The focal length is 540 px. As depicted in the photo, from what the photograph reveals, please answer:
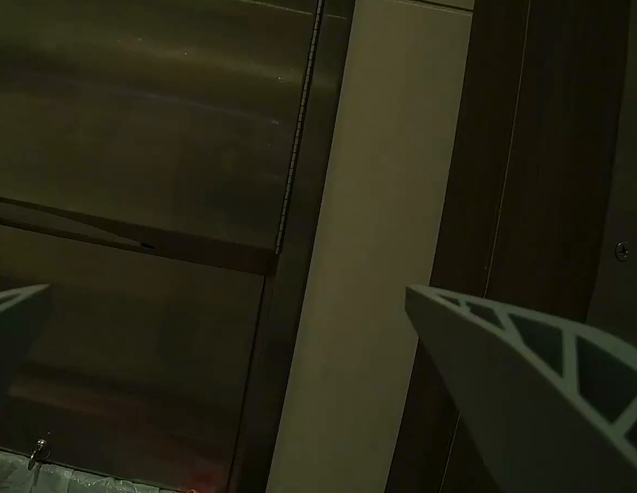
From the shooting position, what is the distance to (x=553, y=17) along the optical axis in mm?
184

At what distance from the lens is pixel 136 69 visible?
0.401 meters

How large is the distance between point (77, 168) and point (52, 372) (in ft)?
0.608

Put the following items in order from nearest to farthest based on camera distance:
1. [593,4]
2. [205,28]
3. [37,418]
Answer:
[593,4] → [205,28] → [37,418]

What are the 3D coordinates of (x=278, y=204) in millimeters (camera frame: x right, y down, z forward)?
(-30, -32, 432)

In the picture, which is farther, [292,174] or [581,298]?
[292,174]

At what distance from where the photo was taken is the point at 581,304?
198 mm

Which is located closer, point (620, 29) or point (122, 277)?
point (620, 29)

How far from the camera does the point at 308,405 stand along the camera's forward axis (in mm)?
462

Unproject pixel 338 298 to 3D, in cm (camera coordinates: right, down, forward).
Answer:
(1.8, 4.4, 45.3)

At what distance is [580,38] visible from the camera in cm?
18.6

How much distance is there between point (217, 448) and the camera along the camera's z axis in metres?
0.469

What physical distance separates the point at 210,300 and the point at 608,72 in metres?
0.338

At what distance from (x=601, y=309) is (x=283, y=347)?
287 mm

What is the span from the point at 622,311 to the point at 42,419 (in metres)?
0.476

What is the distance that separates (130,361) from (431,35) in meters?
0.375

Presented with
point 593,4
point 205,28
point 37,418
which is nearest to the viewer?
point 593,4

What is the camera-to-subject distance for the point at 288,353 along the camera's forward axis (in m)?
0.450

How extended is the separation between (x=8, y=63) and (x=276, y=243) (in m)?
0.272

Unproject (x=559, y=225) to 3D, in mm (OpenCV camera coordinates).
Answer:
(86, -6, 194)

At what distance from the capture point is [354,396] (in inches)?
18.33

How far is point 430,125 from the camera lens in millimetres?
441

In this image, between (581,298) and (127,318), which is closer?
(581,298)
